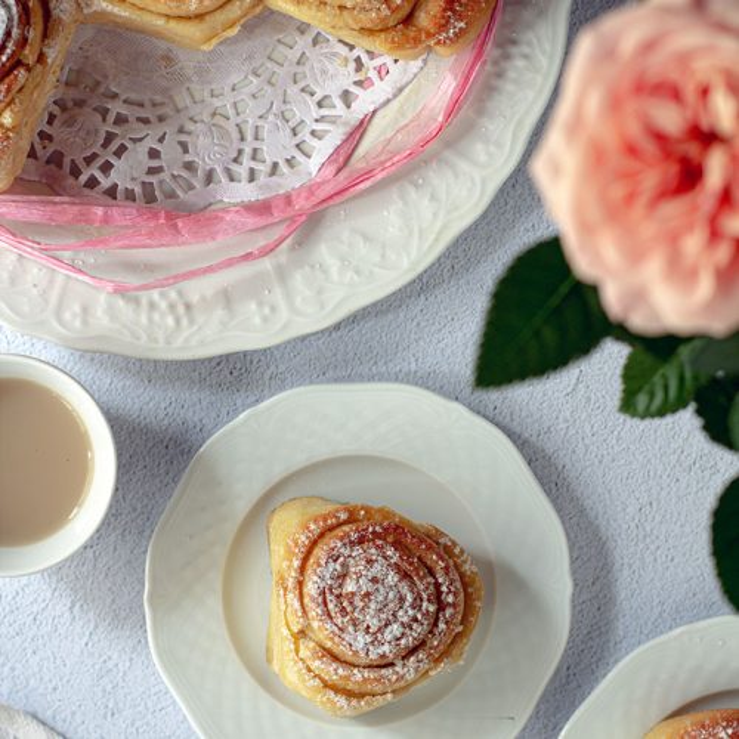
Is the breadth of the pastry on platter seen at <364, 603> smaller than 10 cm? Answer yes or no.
Yes
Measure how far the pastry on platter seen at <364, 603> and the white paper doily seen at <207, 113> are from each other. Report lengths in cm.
22.0 cm
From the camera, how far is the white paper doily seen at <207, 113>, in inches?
29.8 in
